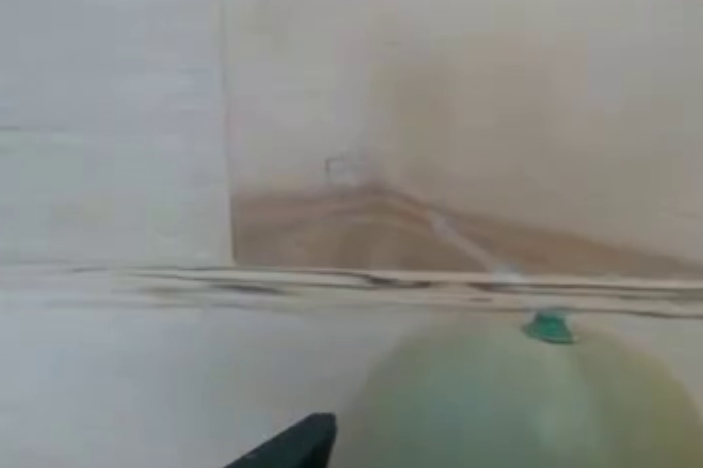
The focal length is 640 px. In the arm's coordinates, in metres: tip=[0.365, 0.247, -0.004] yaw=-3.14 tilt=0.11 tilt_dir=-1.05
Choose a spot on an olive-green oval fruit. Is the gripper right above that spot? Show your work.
Olive-green oval fruit: pixel (520, 461)
Where the gripper would land: (505, 434)
Error right in the picture ~ 0.000 m
Error up in the picture ~ 0.012 m (measured in the arm's xy plane; from this camera angle, the point appears below the landing spot)
Picture right, in the arm's axes = (cos(yaw), sin(yaw)) = (cos(-3.14), sin(-3.14)) = (-1.000, -0.002)
Picture up, in the arm's axes = (-sin(yaw), cos(yaw)) = (0.002, -1.000)
Move = error right * picture right + error up * picture up = 0.000 * (-1.000, -0.002) + 0.012 * (0.002, -1.000) = (0.000, -0.012) m
Target = tip + move = (0.365, 0.247) + (0.000, -0.012) = (0.365, 0.235) m
Length of the move = sqrt(0.000**2 + (-0.012)**2) = 0.012 m
Lined up (within 0.02 m)? 0.012 < 0.02, so yes
